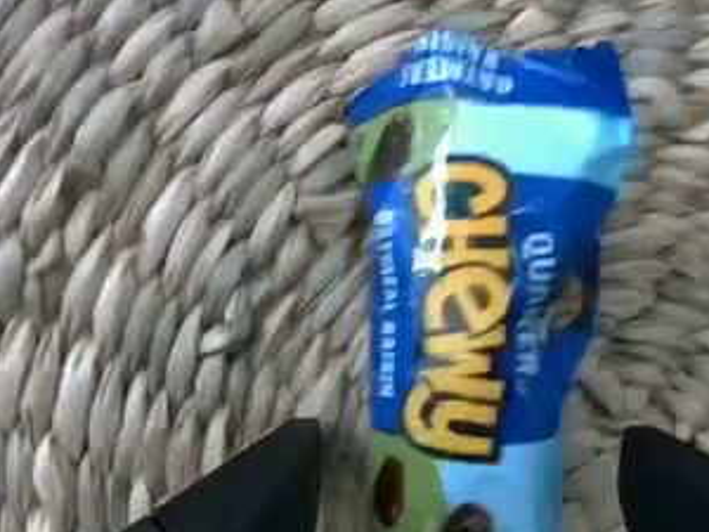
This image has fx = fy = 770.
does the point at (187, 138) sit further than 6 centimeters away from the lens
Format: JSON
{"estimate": true}
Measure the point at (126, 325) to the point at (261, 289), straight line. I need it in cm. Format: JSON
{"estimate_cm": 2.1}
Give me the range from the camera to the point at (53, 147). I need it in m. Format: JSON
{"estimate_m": 0.116}
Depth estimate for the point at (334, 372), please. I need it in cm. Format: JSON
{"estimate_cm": 12.0}
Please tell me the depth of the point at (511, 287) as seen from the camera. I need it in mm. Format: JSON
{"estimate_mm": 88}
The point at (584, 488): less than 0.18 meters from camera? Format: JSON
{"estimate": true}
